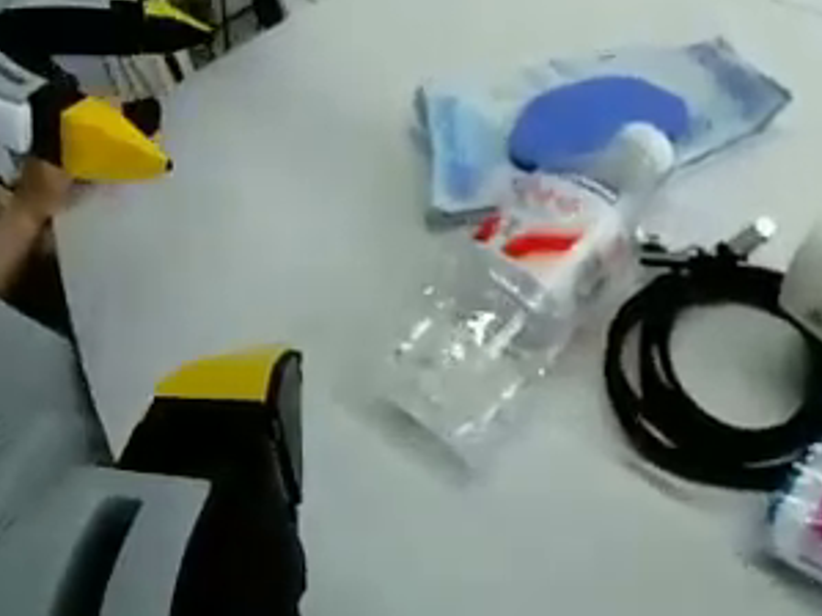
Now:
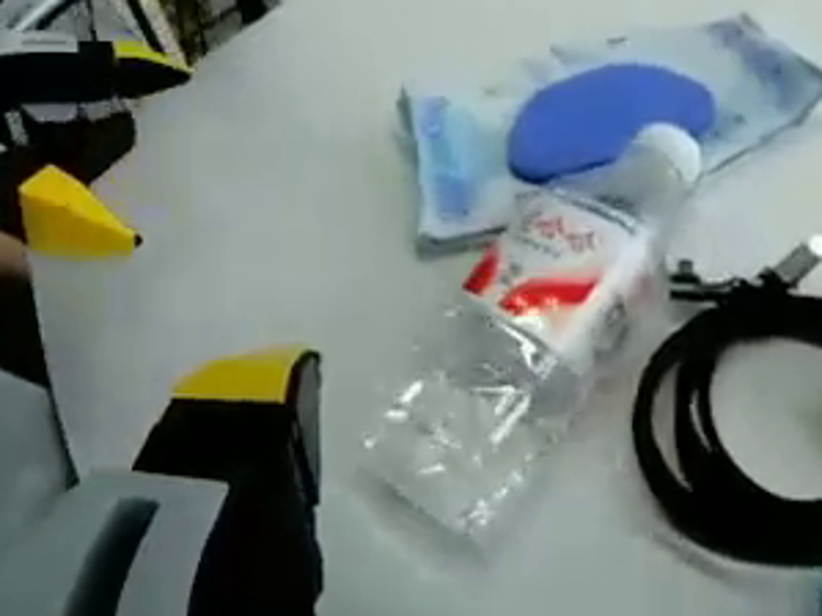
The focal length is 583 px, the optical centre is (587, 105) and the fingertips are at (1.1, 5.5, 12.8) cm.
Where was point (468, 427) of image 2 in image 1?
[464, 361]
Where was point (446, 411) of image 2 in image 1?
[446, 347]
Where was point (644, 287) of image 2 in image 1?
[619, 248]
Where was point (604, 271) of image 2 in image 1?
[587, 229]
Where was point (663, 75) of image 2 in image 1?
[645, 86]
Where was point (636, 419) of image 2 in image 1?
[607, 362]
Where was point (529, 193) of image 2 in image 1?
[524, 177]
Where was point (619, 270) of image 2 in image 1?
[599, 231]
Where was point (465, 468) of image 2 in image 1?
[461, 395]
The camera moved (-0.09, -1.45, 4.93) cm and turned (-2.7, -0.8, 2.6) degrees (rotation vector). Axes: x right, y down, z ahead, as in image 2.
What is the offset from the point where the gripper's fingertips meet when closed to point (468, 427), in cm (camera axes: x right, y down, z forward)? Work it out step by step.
In image 1: (464, 361)
Lens distortion: too large to triangulate
Depth: about 15.9 cm
Right of the camera: about -3.7 cm
Down from the camera: about 10.0 cm
From the fingertips = (right, down, depth) - fingertips = (-3.7, 10.0, 15.9) - (1.1, 5.5, 12.8) = (-4.8, 4.5, 3.1) cm
Would closing now pinch that exact spot? no
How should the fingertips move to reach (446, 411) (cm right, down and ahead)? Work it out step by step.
In image 1: (446, 347)
Lens distortion: too large to triangulate
Depth: about 16.6 cm
Right of the camera: about -4.6 cm
Down from the camera: about 9.9 cm
From the fingertips = (right, down, depth) - fingertips = (-4.6, 9.9, 16.6) - (1.1, 5.5, 12.8) = (-5.7, 4.4, 3.8) cm
Would closing now pinch that exact spot? no
